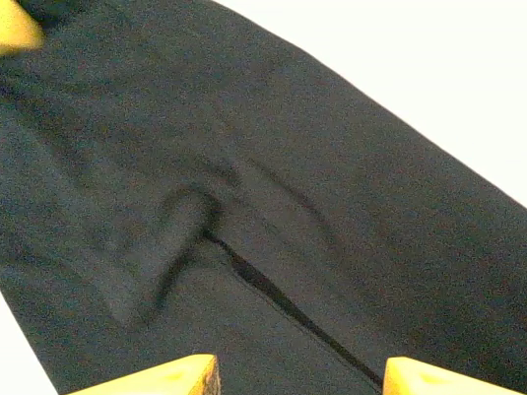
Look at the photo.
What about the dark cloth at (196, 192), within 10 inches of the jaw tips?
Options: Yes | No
Yes
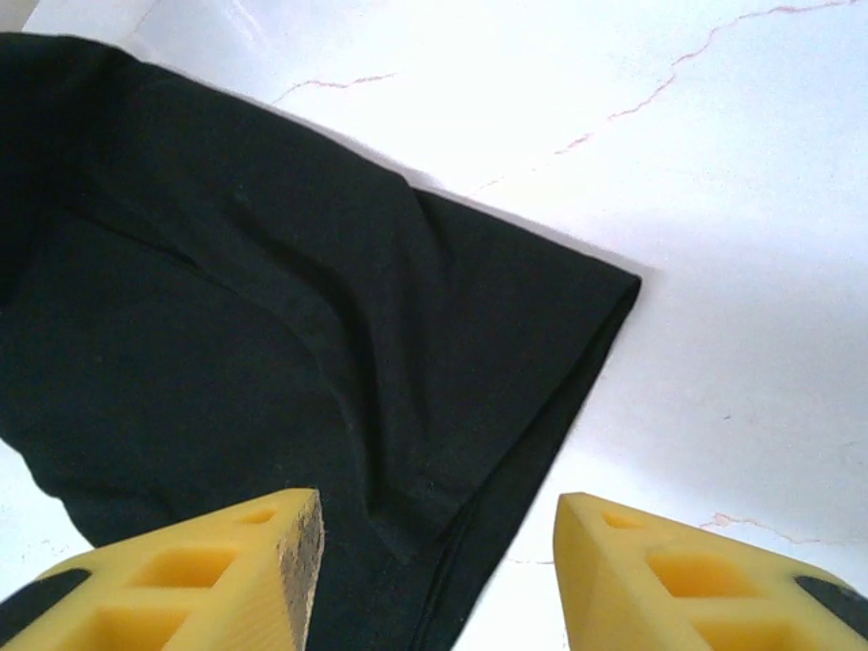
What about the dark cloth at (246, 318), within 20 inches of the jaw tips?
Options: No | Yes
Yes
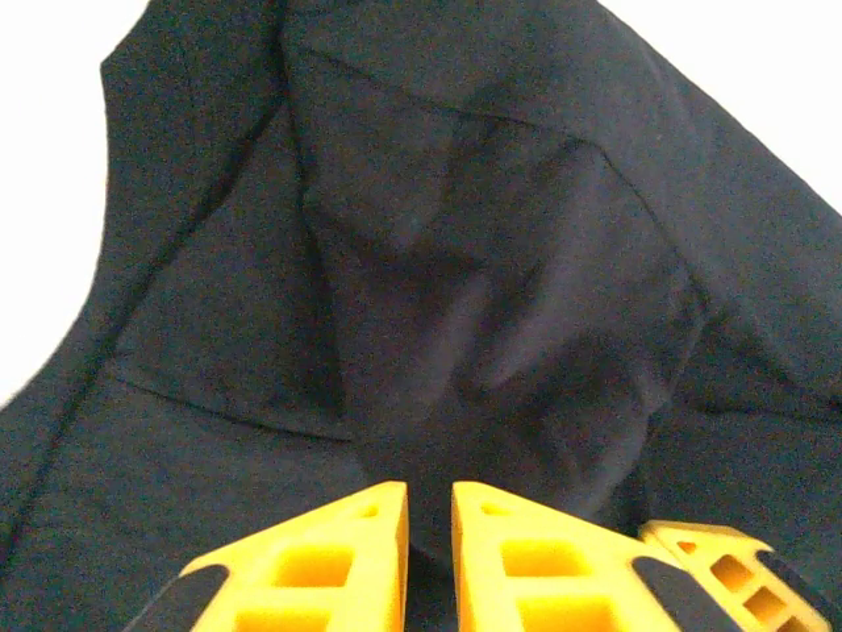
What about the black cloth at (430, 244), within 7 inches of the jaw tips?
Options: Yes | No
Yes
